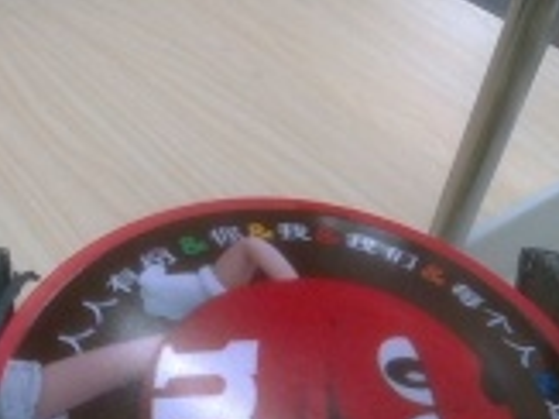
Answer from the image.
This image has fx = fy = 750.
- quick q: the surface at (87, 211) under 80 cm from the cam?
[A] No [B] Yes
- B
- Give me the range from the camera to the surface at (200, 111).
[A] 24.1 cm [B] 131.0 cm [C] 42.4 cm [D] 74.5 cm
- C
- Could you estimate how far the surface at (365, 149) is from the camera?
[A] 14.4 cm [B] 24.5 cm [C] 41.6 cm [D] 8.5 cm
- C
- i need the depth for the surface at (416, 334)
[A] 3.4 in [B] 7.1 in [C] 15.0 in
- A
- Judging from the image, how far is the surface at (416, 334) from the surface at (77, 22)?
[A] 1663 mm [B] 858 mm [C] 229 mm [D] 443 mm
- D
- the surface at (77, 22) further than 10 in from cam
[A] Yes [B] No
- A
